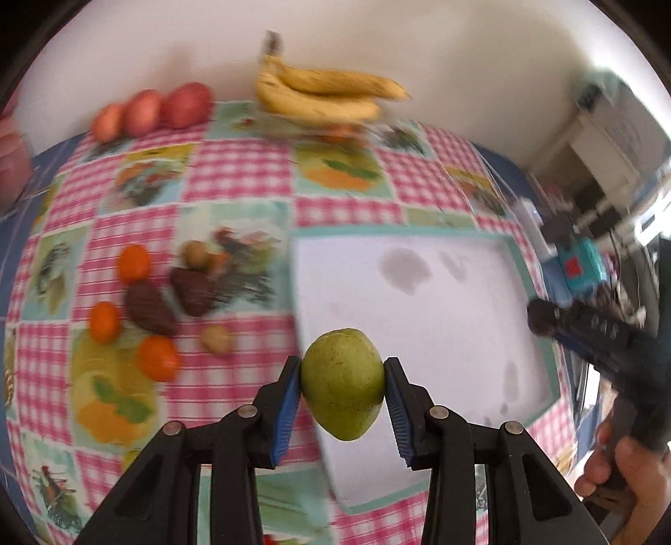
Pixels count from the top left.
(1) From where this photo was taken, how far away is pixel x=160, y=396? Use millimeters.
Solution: Pixel x=160, y=396 sits about 158 millimeters away.
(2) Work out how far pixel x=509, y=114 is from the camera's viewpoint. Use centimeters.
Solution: About 37.2 centimeters from the camera.
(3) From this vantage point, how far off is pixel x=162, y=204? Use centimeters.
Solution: Roughly 21.5 centimeters from the viewpoint.
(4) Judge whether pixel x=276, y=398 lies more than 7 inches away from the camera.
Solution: no
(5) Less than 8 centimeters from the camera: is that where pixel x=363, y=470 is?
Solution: no
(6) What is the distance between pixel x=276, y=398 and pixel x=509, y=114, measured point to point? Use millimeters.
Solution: About 659 millimeters, straight-line.
